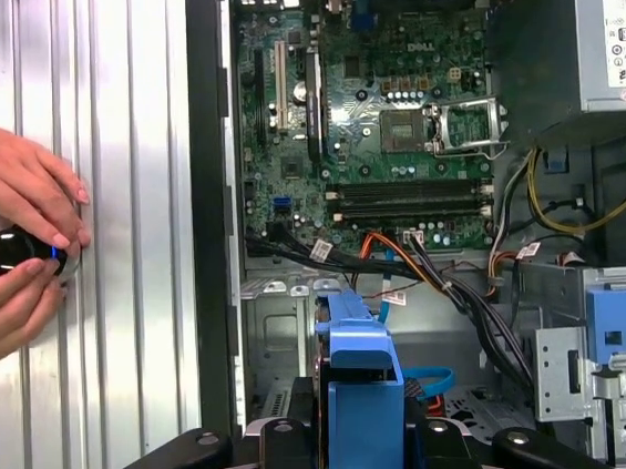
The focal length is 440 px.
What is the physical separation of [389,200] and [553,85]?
0.17 metres

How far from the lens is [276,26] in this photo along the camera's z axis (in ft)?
1.43

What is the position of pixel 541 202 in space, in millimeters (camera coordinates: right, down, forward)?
(231, -32, 436)

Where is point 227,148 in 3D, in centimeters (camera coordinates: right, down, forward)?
(-5.5, -5.6, 28.5)

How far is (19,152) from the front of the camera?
41.9 cm

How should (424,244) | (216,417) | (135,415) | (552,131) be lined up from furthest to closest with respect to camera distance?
1. (135,415)
2. (424,244)
3. (552,131)
4. (216,417)

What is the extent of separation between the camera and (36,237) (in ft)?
1.35

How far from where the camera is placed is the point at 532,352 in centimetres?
31.1

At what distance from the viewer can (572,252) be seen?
0.38 metres

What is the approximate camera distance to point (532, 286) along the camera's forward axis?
35.4cm

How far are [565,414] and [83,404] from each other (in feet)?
1.45

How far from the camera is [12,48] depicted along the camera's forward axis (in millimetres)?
463

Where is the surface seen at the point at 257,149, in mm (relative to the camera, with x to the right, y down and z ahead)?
(-55, -84, 435)

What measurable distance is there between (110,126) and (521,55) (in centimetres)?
40.4

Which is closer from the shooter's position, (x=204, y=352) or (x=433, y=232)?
(x=204, y=352)

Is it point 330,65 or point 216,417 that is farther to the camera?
point 330,65

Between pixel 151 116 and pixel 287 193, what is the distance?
0.17 meters

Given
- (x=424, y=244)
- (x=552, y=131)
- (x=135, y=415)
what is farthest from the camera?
(x=135, y=415)

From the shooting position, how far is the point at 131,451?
454mm

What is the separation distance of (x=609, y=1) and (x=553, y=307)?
21.7 cm

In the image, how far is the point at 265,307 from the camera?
45.1cm

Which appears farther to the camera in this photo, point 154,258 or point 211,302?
point 154,258

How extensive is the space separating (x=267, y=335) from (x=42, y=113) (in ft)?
1.08
